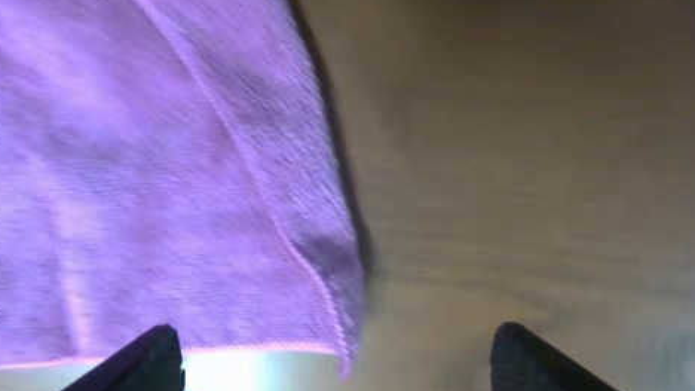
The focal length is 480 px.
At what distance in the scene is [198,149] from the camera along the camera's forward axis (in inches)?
7.68

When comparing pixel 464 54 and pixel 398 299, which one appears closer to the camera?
pixel 464 54

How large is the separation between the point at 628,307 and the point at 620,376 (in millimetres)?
35

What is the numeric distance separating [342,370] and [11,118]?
0.177 m

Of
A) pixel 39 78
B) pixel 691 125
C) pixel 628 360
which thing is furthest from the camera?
pixel 628 360

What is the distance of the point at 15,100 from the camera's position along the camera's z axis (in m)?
0.185

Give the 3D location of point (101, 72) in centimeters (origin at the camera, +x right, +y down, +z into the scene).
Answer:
(-9.7, -4.9, 18.5)

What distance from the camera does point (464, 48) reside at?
193 millimetres

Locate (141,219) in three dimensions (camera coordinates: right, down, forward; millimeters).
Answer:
(-87, 10, 200)

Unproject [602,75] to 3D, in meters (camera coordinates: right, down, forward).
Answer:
(0.104, -0.049, 0.198)

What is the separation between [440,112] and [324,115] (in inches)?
1.86

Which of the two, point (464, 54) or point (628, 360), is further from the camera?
point (628, 360)

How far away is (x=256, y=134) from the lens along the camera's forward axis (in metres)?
0.195

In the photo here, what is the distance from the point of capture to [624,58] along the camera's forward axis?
19.7cm

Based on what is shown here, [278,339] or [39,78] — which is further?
[278,339]

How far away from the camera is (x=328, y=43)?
19.0 centimetres

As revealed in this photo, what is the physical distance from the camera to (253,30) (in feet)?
0.608

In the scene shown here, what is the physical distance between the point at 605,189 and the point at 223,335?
0.178 meters

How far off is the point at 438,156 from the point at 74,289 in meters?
0.167

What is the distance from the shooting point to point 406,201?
0.206m

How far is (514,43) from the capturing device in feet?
0.634

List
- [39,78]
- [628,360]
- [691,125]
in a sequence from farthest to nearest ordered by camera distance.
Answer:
[628,360] → [691,125] → [39,78]

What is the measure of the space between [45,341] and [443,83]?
20.7cm
